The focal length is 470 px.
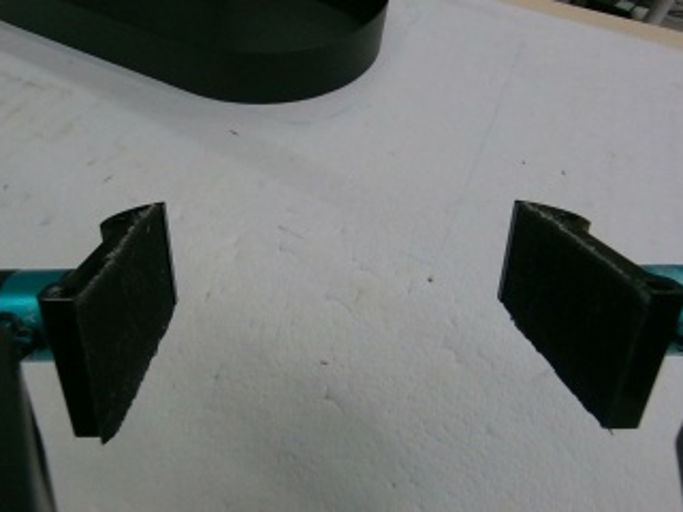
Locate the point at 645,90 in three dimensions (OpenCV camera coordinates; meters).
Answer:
(0.177, -0.097, 0.287)

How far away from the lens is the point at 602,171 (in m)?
0.237

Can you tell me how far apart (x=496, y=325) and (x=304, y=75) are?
15.5 cm

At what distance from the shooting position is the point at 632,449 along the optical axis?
0.509 feet

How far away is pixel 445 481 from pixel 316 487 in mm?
39

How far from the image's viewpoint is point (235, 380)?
0.153 metres

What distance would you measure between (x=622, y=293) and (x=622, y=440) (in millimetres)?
101

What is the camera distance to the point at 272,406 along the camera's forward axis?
0.150m

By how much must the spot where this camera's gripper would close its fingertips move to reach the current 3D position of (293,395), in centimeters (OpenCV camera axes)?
(-1.5, 4.0, 4.0)

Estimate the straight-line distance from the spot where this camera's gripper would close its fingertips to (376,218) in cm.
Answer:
9.6

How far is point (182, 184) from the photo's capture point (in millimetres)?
205

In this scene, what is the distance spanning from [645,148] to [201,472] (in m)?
0.260

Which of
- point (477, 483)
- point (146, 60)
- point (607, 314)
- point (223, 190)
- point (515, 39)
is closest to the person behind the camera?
point (607, 314)

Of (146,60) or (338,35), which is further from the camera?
(338,35)

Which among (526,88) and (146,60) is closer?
(146,60)

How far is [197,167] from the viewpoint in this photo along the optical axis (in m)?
0.213

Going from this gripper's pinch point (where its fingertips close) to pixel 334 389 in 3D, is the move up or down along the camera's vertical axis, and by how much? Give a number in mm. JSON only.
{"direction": "down", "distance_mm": 38}

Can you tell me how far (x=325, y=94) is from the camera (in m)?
0.256

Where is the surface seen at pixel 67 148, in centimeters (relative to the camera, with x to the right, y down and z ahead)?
(-13.2, -5.2, 21.2)

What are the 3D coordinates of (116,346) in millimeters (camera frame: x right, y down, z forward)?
(-39, 16, 76)

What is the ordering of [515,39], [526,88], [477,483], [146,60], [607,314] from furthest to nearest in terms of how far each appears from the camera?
[515,39], [526,88], [146,60], [477,483], [607,314]

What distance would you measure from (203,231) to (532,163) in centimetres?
16.2

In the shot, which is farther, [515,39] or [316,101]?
[515,39]

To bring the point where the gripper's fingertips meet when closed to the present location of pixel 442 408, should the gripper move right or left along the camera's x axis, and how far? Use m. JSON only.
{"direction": "right", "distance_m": 0.034}

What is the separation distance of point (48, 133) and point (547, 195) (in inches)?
9.55

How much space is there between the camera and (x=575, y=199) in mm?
224

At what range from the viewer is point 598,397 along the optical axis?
88mm
